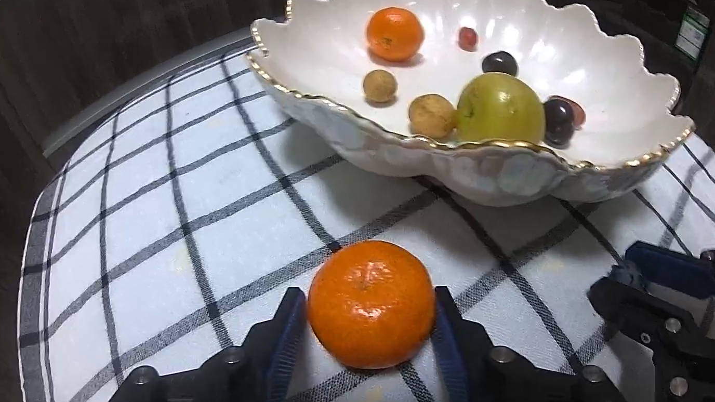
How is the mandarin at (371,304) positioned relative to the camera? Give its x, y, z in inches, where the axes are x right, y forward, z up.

(0.1, 3.7, -1.1)

